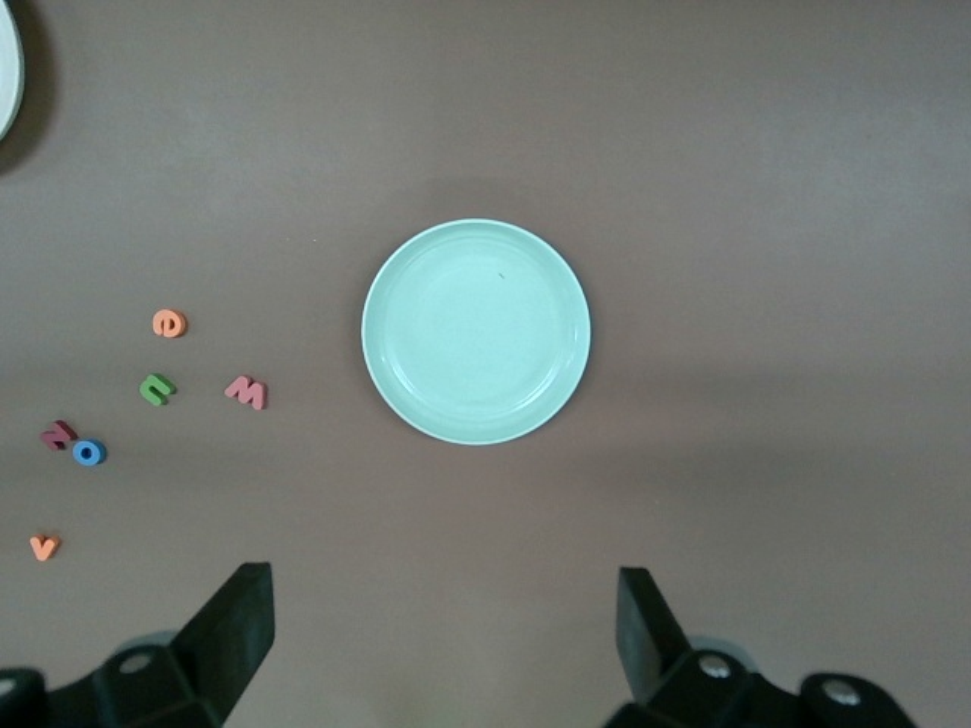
how far in front of the tool tip is the blue plate located at <477, 317>, along the approach
Answer in mm. Tell me briefly.
373 mm more.
What's the planar correction from the current tool axis to the blue plate located at <477, 317>? Answer in mm. Tell me briefly.
Go 3 mm to the right and 61 mm up.
